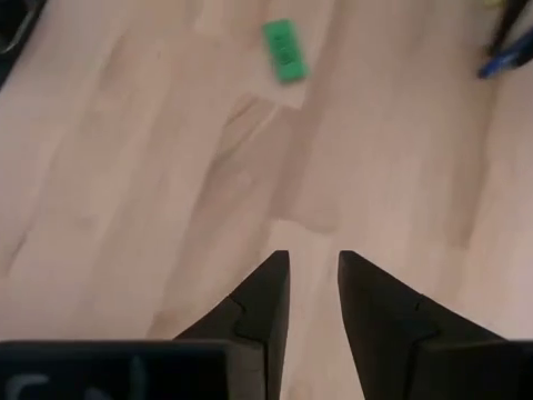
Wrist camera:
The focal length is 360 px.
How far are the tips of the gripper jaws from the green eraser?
about 21 cm

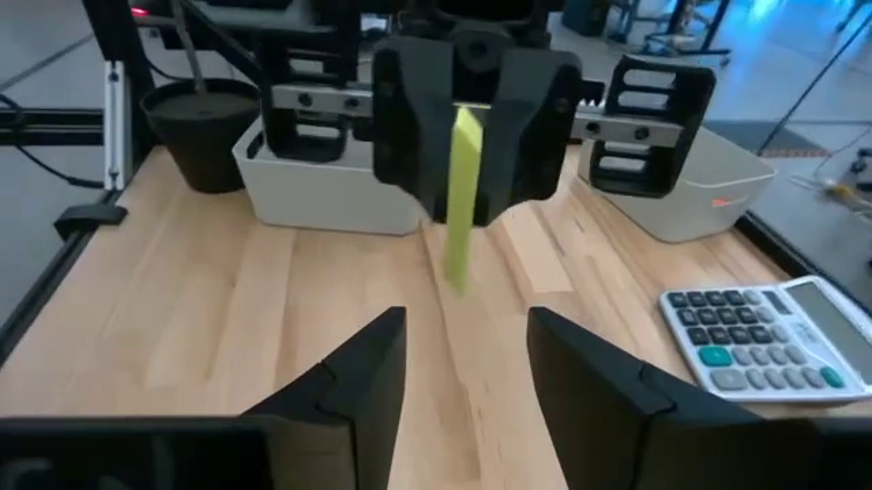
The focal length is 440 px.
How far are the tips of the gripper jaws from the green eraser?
about 5 cm

